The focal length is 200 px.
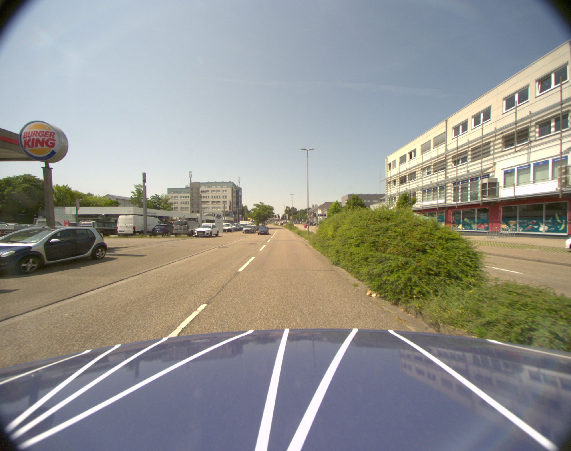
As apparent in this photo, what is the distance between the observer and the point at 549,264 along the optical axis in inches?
325

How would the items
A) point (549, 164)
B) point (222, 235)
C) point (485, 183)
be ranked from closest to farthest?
point (549, 164) → point (485, 183) → point (222, 235)

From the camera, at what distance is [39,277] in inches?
262

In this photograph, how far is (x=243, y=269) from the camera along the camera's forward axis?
25.8 ft

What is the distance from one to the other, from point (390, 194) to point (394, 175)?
3323 mm

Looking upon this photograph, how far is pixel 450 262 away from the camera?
3661 millimetres

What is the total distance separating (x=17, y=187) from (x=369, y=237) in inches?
3505

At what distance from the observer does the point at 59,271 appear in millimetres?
7432

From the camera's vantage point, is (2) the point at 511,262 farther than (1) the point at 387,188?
No

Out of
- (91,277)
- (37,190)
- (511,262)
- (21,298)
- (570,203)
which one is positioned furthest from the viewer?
(37,190)

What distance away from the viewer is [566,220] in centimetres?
1423

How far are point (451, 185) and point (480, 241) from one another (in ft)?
35.5

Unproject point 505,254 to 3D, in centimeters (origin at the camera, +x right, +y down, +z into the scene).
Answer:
(1184, 155, 1074)

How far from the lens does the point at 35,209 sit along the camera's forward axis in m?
58.6

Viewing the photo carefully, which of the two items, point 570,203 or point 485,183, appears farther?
point 485,183

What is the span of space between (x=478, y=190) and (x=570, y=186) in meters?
6.15

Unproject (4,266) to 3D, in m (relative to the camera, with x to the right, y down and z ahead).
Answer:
(-8.27, 1.21, 5.99)

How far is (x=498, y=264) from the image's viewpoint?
8.62m

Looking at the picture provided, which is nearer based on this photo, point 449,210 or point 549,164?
point 549,164

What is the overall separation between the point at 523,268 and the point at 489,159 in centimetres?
1770

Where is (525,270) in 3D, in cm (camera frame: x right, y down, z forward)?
(903, 168, 750)

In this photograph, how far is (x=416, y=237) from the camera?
169 inches

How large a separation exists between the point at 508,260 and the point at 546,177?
12.5 metres
